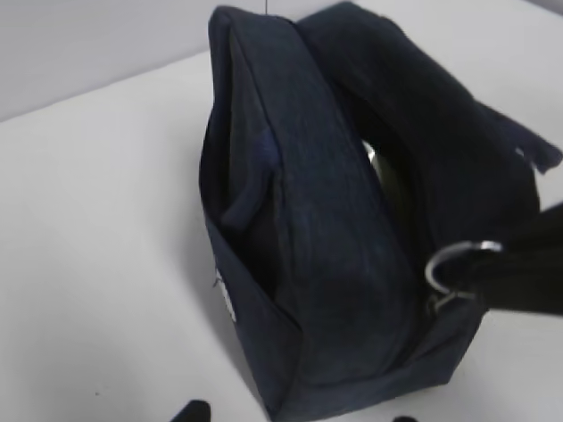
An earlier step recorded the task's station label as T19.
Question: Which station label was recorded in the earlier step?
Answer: Station T19

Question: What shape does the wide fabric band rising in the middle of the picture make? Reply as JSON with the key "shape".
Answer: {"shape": "arch"}

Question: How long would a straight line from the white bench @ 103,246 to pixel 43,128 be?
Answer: 163 millimetres.

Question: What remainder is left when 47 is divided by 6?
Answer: Dividing 47 by 6 leaves a remainder of 5.

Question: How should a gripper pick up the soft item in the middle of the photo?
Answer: Grasp it by its handles and lift slowly so that anything inside doesn't spill.

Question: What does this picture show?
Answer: A dark navy fabric bag with wide handles stands on a white surface, with black gripper parts at the edges of the view.

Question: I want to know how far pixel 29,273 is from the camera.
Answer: 376 millimetres.

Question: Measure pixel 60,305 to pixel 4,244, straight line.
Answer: 84 millimetres.

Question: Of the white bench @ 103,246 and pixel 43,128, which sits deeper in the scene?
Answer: Pixel 43,128.

